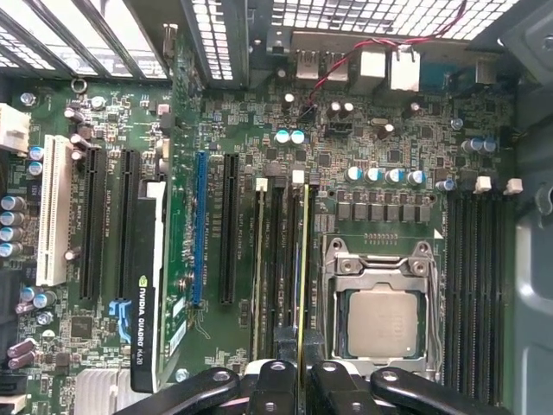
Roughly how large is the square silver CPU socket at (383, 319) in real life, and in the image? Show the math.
Physical span ~ 4.4 cm
Opposite edges: (383, 286), (383, 357)
Span in the image = 357 - 286 = 71 px
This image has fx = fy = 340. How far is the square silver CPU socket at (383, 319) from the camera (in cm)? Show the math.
Distance from the camera = focal length * physical span / span in the image = 340 * 4.4 / 71 = 21.1 cm
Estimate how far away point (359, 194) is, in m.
0.219
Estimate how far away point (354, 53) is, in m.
0.198
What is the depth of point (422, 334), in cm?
21.6
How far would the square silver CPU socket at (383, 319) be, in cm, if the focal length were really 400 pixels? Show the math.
Distance from the camera = focal length * physical span / span in the image = 400 * 4.4 / 71 = 24.8 cm
